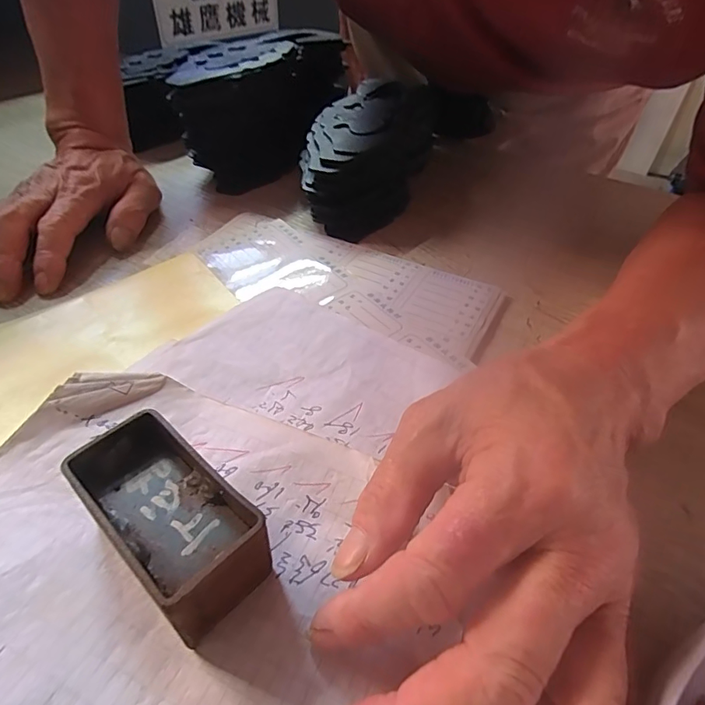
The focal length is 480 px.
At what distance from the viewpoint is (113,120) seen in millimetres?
373

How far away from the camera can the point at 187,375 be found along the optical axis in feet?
0.773

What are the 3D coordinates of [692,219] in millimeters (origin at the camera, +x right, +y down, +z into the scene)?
(182, -71, 255)

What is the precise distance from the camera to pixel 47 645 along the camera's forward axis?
14.8 centimetres

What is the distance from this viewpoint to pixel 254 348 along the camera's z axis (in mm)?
250

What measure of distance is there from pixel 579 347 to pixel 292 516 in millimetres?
133

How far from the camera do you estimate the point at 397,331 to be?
0.882 feet

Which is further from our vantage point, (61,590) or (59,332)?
(59,332)

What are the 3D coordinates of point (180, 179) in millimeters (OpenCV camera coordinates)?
(-150, -152, 417)

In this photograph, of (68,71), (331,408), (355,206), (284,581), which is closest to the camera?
(284,581)

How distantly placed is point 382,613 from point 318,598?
0.038 meters

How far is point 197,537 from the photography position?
0.154 metres

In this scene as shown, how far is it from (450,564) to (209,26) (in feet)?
4.343

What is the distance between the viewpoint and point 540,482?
13.0 cm

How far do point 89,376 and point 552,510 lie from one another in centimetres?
20.1

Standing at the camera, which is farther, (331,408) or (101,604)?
(331,408)

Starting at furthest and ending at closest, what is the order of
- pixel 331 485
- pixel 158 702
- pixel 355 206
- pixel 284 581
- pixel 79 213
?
pixel 355 206, pixel 79 213, pixel 331 485, pixel 284 581, pixel 158 702

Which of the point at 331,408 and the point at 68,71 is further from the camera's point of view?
the point at 68,71

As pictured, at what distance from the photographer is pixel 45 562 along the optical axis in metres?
0.167

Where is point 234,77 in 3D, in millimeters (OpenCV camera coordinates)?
(-91, -212, 366)

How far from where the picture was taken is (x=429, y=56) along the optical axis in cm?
51.0

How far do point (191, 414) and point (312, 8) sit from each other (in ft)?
4.765

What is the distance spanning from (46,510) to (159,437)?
54 millimetres
